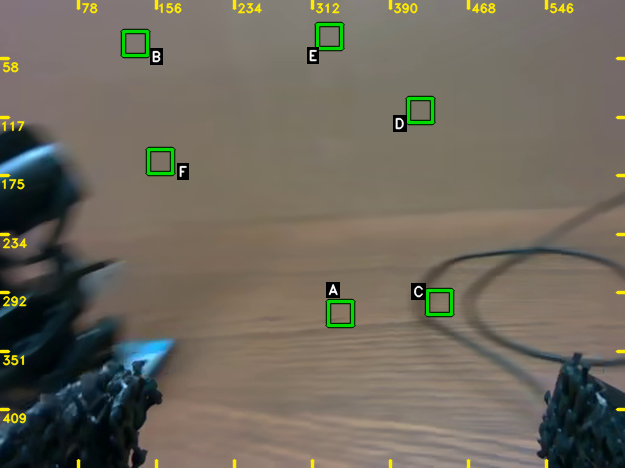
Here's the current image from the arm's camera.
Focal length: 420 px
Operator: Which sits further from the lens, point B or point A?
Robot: Point B is the more distant one.
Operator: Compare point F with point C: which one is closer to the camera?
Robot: Point C is nearer.
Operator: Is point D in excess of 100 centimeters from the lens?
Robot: no
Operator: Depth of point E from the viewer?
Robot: The depth is 56.2 centimeters.
